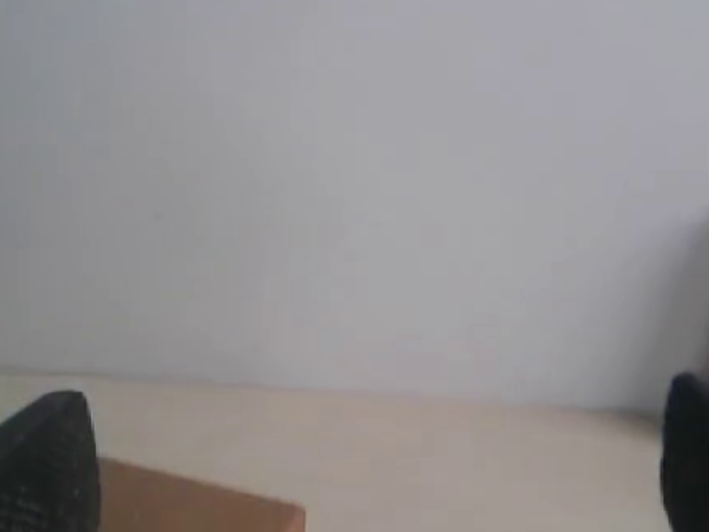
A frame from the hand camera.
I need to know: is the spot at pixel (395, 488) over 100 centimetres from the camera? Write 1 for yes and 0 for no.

0

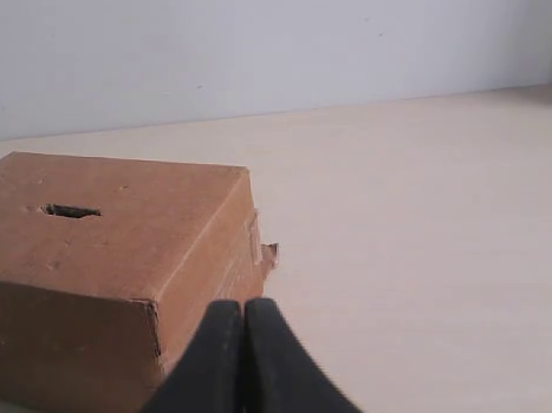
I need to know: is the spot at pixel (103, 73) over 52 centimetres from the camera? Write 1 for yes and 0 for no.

1

